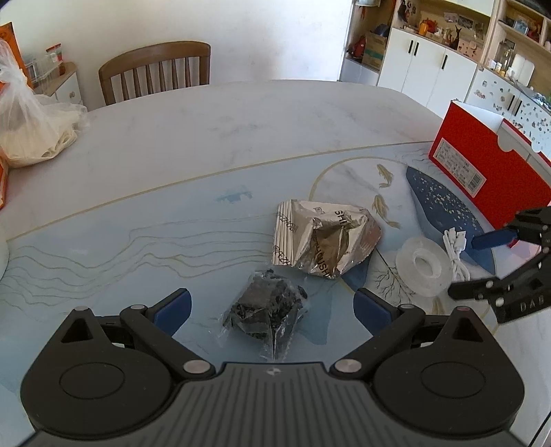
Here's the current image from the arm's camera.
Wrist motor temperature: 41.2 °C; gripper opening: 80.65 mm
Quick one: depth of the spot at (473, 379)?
4.4 centimetres
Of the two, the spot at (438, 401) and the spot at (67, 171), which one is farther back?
the spot at (67, 171)
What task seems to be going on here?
Picking up items from a table
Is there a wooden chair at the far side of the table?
Yes, there is
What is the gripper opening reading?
80.65 mm
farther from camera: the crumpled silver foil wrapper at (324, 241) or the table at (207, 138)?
the table
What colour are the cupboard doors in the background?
The cupboard doors are white.
